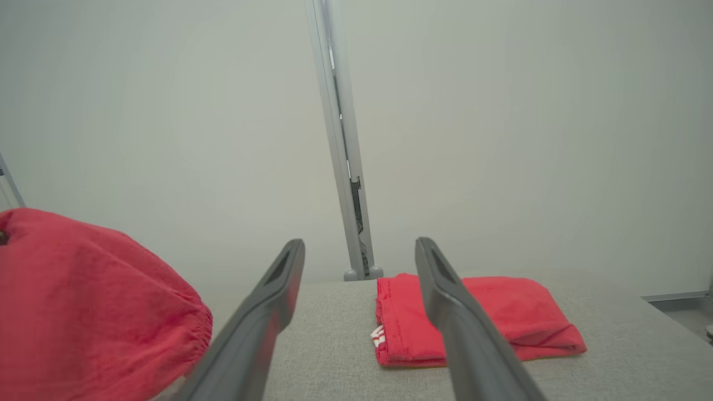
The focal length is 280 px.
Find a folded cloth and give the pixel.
x=518, y=306

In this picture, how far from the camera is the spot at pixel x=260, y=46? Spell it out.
Six hundred twenty millimetres.

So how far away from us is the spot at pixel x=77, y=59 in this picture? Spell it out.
Six hundred fifty-three millimetres.

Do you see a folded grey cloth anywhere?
Nope.

